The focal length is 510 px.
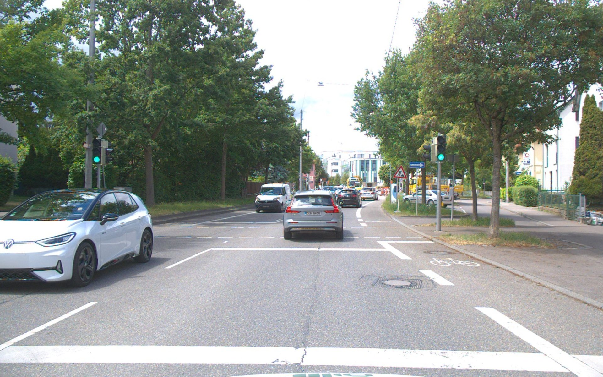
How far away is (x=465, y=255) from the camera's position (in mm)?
11846

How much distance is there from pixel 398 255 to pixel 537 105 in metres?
6.03

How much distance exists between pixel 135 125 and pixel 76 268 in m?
16.4

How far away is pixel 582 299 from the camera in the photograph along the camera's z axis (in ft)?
24.0

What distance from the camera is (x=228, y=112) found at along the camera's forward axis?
38170 millimetres

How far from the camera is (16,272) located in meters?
8.15

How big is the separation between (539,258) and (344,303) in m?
6.41

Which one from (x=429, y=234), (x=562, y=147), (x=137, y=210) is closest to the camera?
(x=137, y=210)

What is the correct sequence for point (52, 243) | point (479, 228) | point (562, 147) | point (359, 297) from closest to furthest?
point (359, 297)
point (52, 243)
point (479, 228)
point (562, 147)

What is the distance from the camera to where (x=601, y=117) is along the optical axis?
3010 centimetres

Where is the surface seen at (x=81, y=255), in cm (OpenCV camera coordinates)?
(-367, 109, 827)

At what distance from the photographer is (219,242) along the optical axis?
1496 centimetres

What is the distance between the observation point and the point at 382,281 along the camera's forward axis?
860 centimetres

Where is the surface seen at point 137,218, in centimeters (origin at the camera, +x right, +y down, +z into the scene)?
(-347, 65, 1042)

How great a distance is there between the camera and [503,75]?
12.5 meters

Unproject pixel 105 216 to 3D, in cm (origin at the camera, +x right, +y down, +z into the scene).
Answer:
(-367, 54, 928)

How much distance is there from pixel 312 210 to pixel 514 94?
6142mm

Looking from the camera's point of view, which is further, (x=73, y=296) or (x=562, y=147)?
(x=562, y=147)

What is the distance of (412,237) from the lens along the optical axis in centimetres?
1597

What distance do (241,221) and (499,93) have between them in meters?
14.0

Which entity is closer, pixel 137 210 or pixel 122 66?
pixel 137 210

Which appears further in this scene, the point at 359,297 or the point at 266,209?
the point at 266,209

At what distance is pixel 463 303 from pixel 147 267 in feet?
20.7
